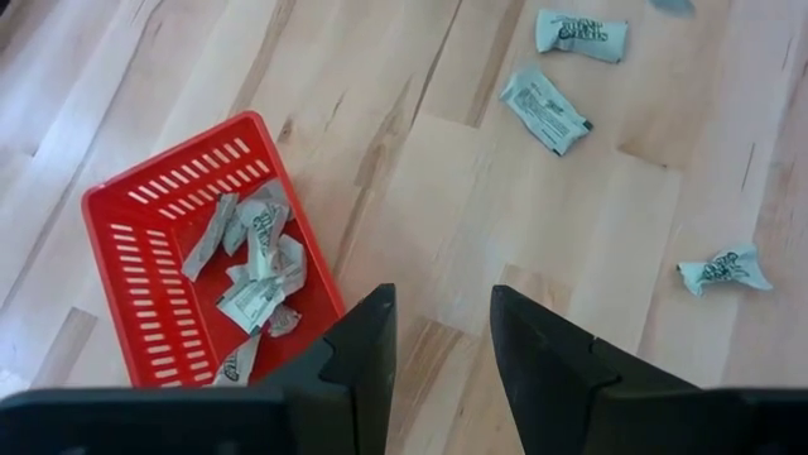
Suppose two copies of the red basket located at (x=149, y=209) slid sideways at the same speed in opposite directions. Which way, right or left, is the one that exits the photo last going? right
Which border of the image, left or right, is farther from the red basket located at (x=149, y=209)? right
